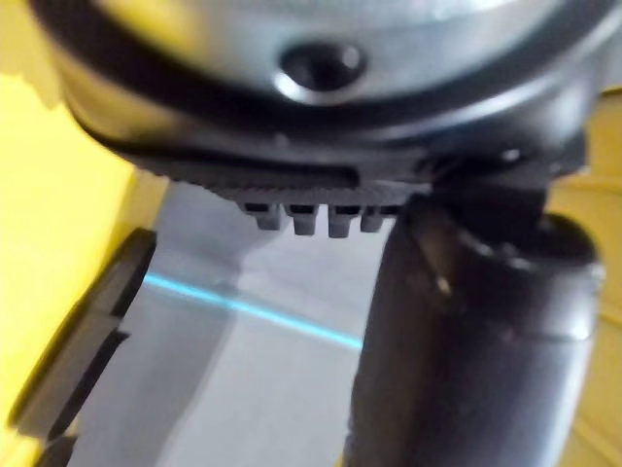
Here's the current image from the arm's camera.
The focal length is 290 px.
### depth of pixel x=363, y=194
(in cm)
Estimated at 7.2 cm.

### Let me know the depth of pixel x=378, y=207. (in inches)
Depth: 3.8 in.

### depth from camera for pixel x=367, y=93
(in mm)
Looks like 48 mm.

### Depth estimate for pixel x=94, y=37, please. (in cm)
That's 4.4 cm.

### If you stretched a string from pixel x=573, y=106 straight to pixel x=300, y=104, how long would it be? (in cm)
They're about 4.6 cm apart.

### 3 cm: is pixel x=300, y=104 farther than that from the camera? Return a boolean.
True

